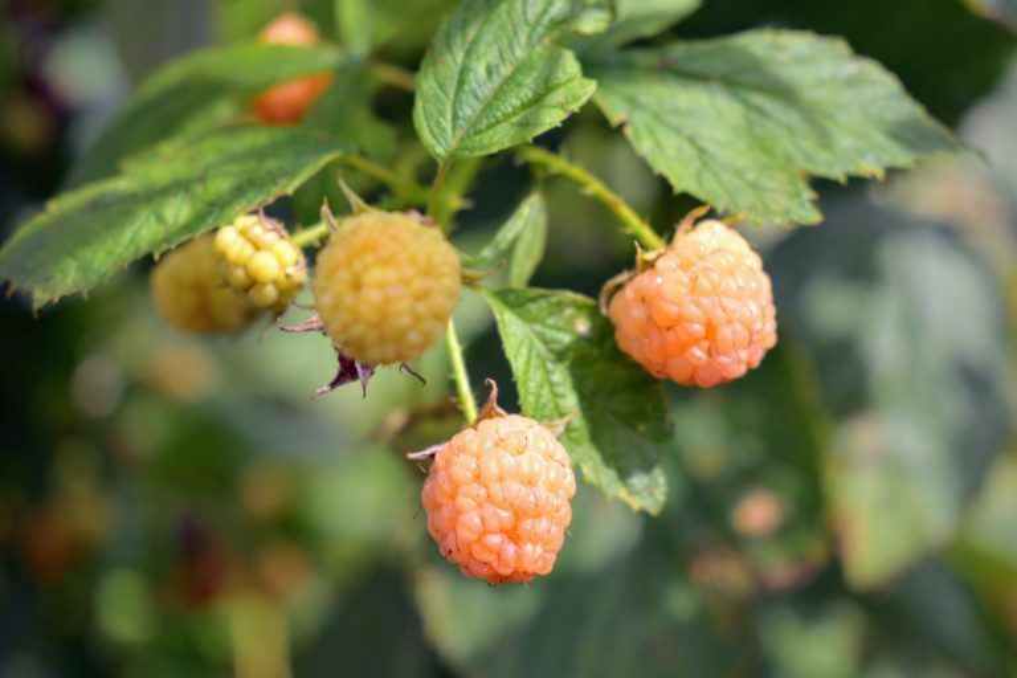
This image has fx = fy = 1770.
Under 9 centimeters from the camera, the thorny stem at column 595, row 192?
no
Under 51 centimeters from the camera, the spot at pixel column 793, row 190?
yes
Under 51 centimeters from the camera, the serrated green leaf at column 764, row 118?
yes
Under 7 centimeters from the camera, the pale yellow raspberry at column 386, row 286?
no
